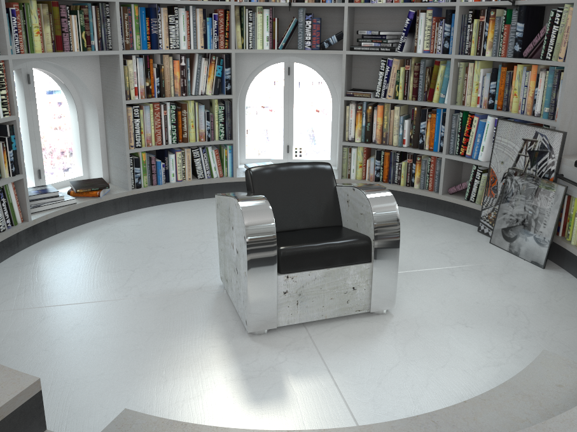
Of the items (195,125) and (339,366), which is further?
(195,125)

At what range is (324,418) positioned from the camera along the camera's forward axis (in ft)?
7.40

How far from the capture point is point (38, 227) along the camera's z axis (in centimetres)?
394

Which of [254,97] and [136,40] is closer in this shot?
[136,40]

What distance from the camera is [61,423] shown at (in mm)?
2212

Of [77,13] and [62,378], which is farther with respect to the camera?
[77,13]

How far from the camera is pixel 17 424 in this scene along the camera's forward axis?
5.12 ft

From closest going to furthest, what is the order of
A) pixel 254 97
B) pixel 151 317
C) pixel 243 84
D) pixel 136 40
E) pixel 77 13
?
pixel 151 317
pixel 77 13
pixel 136 40
pixel 243 84
pixel 254 97

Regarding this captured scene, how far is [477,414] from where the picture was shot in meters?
2.03

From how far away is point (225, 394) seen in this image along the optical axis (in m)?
2.39

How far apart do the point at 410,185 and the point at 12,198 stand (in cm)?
305

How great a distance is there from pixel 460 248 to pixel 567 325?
3.51ft

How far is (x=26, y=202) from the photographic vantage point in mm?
3803

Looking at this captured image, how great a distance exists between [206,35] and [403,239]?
2.32 metres

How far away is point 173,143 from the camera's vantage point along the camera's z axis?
15.5 ft

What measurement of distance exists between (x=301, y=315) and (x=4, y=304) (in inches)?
64.2

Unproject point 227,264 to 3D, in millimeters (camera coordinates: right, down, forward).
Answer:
(-336, 267, 3119)

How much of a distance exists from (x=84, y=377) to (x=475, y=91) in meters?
3.31

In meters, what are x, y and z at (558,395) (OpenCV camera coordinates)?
(1.00, 0.67, 2.13)

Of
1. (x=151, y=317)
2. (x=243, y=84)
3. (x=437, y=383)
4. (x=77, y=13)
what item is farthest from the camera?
(x=243, y=84)

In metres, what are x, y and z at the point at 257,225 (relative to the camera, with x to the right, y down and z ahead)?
(-0.15, 0.04, 2.67)

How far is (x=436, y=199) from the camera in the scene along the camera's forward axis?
4.61m

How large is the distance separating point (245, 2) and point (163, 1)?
666 millimetres
